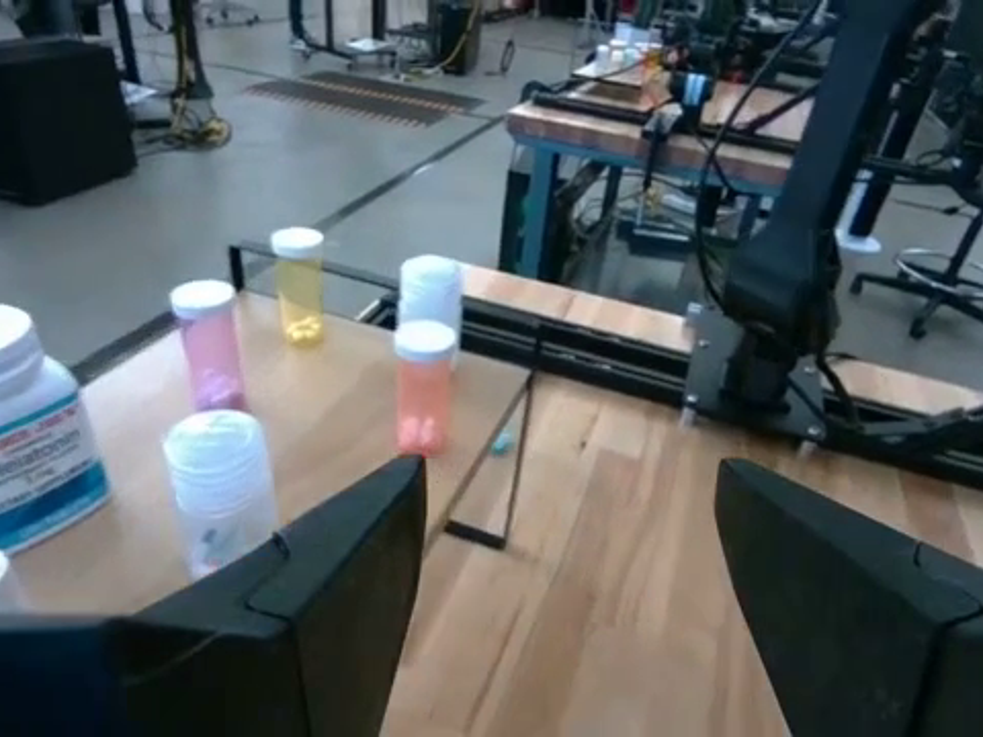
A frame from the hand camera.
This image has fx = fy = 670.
If you stood where the camera is, facing the same way, which way, right or left, would you turn your head to look straight at the small bottle seen at column 295, row 242? Answer in JSON.
Answer: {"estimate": "left"}
In this photo, which edge of the pink bottle seen at column 199, row 297 faces toward the white cap seen at column 422, row 338: right or left? Answer in JSON.
Answer: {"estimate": "right"}
Would it be wrong to deny that the white cap seen at column 422, row 338 is to the left of the pink bottle seen at column 199, row 297, from the camera's perspective? Answer in JSON.
Answer: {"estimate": "no"}
